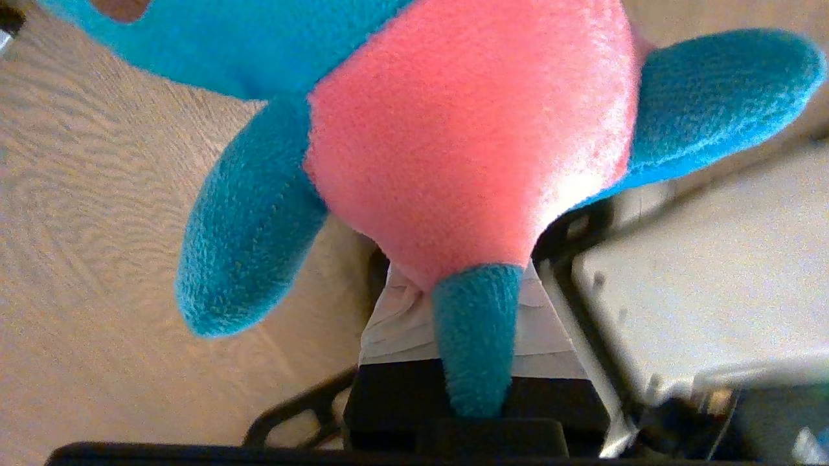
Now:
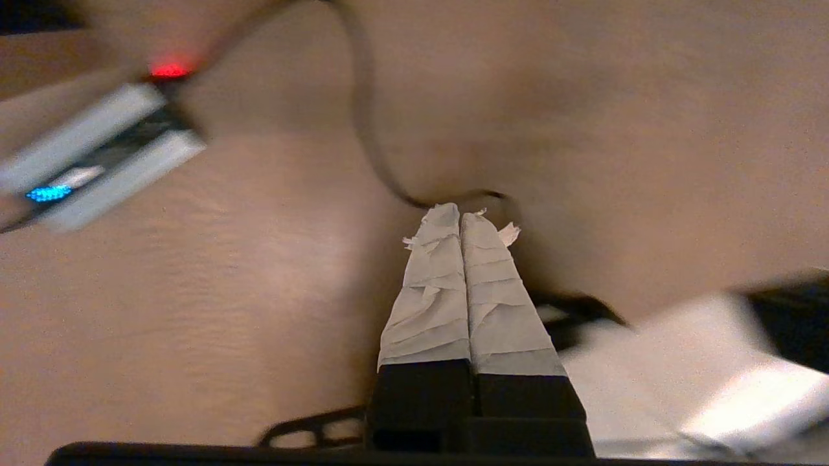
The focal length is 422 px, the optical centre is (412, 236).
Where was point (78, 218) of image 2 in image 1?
out of view
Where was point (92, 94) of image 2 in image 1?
out of view
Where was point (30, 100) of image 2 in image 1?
out of view
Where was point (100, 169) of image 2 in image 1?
out of view
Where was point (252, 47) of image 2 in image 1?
out of view
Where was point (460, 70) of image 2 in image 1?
out of view
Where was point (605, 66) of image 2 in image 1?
out of view
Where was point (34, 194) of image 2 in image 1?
out of view
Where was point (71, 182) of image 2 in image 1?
out of view
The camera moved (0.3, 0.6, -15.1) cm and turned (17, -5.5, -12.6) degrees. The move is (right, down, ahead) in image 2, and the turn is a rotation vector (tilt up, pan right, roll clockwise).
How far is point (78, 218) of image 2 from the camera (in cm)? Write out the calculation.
Match in image 1: out of view, so can't triangulate
Estimated depth ≈ 55.4 cm
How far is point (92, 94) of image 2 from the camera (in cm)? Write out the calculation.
Match in image 1: out of view, so can't triangulate
Estimated depth ≈ 54.5 cm
